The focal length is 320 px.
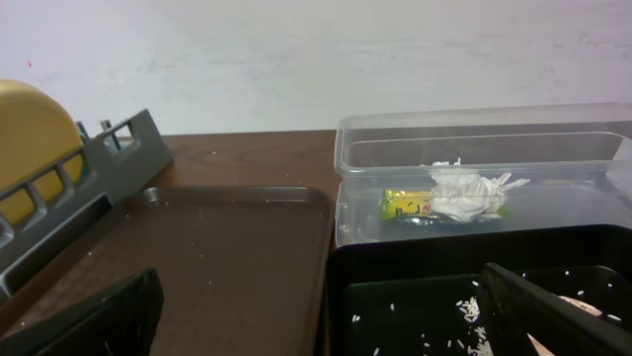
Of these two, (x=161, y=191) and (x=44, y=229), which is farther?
(x=161, y=191)

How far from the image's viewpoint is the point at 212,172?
20.40 inches

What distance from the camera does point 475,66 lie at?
0.53 metres

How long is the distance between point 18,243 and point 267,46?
0.44 m

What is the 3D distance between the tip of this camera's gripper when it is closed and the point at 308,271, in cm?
22.9

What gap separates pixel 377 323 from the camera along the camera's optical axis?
262 mm

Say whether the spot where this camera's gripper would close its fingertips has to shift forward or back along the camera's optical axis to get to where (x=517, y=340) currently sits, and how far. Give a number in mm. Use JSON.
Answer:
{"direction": "back", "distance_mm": 21}

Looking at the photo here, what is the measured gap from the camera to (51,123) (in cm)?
35.7

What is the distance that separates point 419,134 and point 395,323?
215mm

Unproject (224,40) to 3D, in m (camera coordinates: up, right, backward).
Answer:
(0.242, -0.157, -0.566)

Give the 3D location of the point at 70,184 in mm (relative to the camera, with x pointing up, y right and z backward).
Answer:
(-10, -294, -385)

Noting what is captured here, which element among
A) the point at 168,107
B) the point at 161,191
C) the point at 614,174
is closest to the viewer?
the point at 614,174

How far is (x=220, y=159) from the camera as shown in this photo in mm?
555

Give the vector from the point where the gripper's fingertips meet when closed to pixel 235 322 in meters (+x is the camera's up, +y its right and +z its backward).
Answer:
(-0.091, -0.066, -0.179)

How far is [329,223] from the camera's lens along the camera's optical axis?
0.37 meters

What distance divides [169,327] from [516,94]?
1.984 feet

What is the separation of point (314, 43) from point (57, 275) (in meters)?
0.48

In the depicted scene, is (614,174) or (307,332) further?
(614,174)

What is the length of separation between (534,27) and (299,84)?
0.38 metres

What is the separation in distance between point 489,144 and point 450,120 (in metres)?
0.06

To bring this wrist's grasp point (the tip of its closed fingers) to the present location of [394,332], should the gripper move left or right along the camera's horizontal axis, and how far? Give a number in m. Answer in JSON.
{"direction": "right", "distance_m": 0.065}

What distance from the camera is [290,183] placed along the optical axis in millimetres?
464

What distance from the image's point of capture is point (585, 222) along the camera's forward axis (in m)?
0.33

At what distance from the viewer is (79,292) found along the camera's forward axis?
0.32m

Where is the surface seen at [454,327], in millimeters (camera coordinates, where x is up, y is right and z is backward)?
(-120, 112, -252)

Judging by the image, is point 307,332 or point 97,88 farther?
point 97,88

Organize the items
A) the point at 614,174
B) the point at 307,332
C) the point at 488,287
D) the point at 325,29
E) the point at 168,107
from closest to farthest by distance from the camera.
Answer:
the point at 488,287 < the point at 307,332 < the point at 614,174 < the point at 325,29 < the point at 168,107
